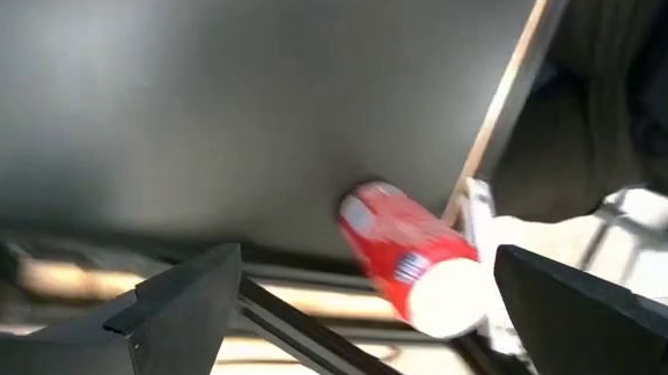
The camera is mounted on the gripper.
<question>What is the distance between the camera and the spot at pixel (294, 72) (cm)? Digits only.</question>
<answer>27.0</answer>
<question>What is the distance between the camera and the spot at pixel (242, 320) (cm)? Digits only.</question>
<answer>24.8</answer>
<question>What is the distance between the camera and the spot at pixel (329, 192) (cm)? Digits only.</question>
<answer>31.3</answer>
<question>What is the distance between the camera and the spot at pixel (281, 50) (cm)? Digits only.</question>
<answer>26.2</answer>
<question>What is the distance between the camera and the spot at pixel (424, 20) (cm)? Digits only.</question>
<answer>29.0</answer>
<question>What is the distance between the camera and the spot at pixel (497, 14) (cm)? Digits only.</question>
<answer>30.9</answer>
